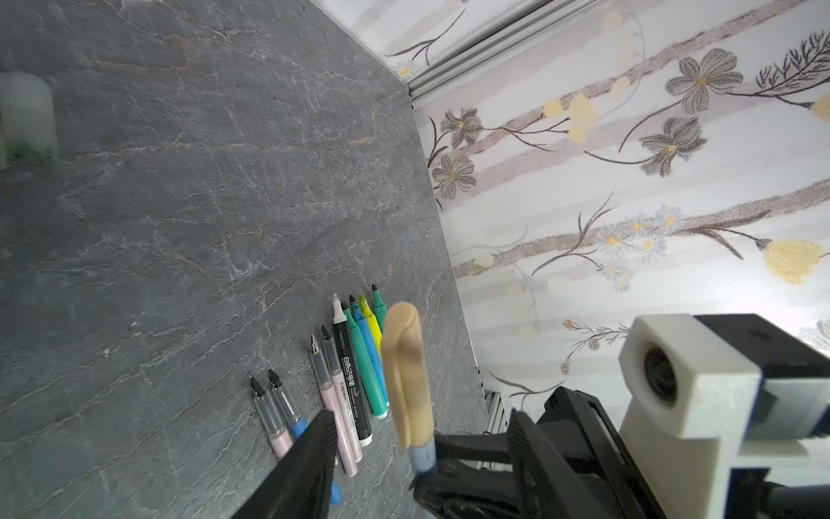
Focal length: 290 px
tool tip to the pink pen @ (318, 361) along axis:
128 mm.
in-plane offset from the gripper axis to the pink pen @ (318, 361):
91 mm left / 103 mm down.
